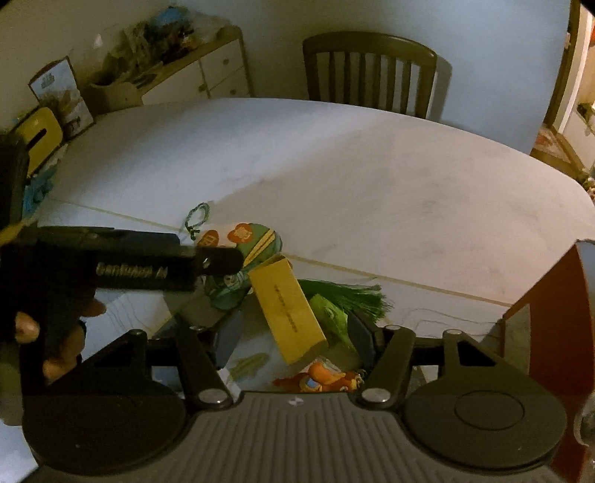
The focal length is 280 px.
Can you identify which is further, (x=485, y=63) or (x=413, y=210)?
(x=485, y=63)

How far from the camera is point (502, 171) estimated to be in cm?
28.6

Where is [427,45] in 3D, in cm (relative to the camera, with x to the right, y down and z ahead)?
(45.7, -70.8, 69.5)

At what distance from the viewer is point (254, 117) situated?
40.0 cm

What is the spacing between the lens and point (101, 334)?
209 millimetres

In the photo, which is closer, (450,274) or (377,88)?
(450,274)

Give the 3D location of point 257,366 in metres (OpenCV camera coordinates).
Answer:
(-0.028, 0.086, 0.189)

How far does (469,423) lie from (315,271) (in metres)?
0.194

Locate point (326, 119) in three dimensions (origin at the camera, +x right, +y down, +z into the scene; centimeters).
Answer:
(4.5, -18.9, 37.5)

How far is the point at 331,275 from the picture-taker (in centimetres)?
22.9

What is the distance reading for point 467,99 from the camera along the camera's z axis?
0.798 metres

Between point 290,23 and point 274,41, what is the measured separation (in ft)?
0.347

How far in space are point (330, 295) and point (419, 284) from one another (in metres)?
0.076

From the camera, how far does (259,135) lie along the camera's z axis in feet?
1.198

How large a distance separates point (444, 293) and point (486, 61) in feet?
3.255

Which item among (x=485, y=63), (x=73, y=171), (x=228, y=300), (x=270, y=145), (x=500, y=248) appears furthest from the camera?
(x=485, y=63)

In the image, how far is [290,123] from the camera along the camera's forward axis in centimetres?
37.7

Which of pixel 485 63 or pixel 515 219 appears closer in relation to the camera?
pixel 515 219

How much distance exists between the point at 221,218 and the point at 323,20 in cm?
92.3

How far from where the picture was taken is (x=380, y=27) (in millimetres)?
704

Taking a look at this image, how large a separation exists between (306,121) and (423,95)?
0.646m

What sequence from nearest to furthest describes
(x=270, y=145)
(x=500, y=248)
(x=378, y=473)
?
1. (x=378, y=473)
2. (x=500, y=248)
3. (x=270, y=145)

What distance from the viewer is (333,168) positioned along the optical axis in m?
0.307
